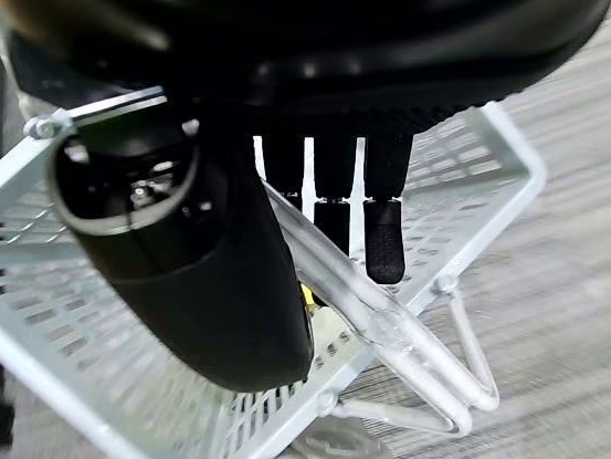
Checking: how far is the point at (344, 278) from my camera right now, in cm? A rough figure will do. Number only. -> 11
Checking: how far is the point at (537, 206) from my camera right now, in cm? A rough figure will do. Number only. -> 65
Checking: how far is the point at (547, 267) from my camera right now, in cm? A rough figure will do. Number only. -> 60
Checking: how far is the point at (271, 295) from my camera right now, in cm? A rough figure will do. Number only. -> 8
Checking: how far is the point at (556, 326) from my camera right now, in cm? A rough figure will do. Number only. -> 56
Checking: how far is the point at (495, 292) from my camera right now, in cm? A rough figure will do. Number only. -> 60
